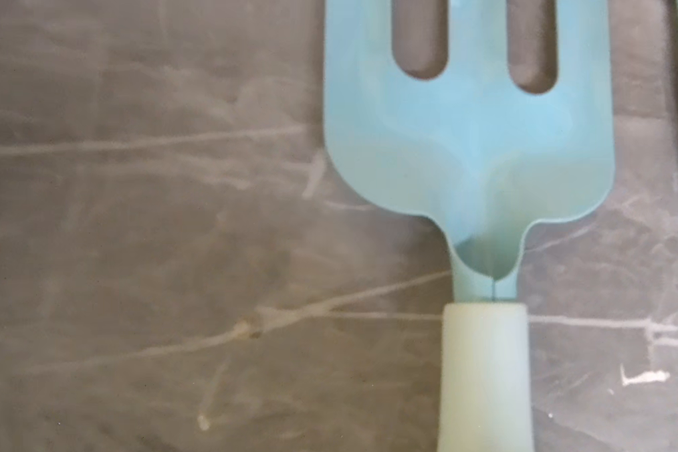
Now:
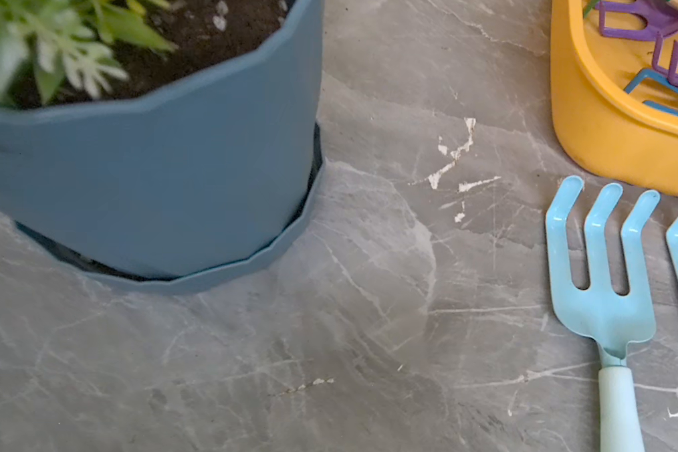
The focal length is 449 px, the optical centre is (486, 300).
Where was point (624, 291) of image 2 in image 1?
[541, 81]
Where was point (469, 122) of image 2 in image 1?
out of view
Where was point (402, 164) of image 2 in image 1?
out of view
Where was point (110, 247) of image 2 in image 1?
out of view
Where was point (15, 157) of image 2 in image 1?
out of view
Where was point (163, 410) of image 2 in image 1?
out of view
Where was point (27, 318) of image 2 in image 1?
out of view
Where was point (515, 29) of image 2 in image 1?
out of view
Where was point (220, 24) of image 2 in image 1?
out of view
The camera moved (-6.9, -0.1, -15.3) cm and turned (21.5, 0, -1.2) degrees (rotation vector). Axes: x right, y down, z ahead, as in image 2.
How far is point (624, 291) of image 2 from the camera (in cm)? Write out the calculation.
Same point in image 1: (541, 81)
Lens distortion: small, but non-square pixels can throw off triangulation
Depth ~ 27.3 cm
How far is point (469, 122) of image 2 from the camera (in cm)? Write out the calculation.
Same point in image 1: out of view, so can't triangulate
Depth ~ 29.2 cm
